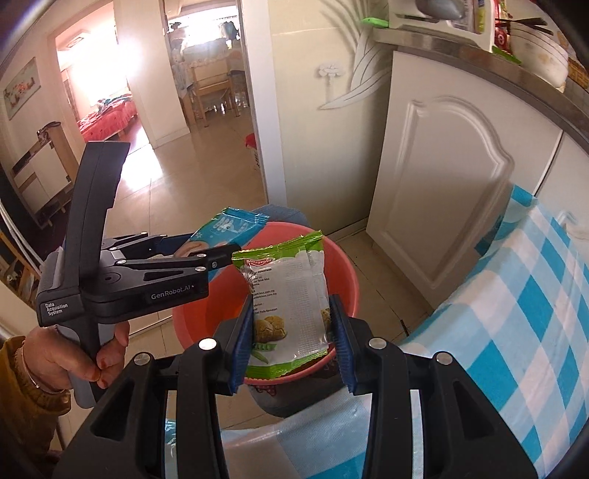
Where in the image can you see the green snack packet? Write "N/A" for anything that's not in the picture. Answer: column 291, row 299
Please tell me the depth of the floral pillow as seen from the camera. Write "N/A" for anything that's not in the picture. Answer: N/A
